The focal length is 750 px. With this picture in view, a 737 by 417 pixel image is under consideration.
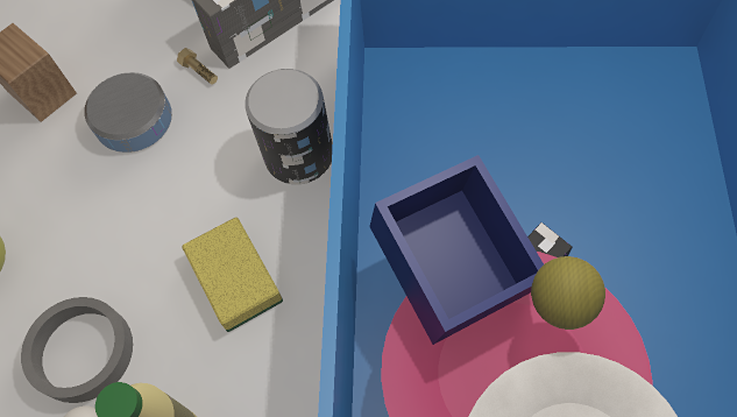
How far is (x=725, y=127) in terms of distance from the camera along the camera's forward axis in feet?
2.50

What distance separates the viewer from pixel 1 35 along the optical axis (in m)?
0.80

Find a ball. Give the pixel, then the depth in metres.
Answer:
(568,292), 0.556 metres

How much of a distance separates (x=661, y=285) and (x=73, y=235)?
59.0cm

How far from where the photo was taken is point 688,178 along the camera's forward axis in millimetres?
767

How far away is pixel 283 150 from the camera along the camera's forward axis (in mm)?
724

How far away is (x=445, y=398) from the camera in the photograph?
0.63 m

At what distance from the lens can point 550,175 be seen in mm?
778

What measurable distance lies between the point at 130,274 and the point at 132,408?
23.2cm

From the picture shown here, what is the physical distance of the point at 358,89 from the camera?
2.483 ft

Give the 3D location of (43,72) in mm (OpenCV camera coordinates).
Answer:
(-340, -142, 800)

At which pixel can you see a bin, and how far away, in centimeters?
(455,248), 67.4 centimeters

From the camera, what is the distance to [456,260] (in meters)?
0.67

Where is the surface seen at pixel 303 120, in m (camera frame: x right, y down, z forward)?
(-0.060, -0.081, 0.696)

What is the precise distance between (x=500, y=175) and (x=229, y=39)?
0.33m
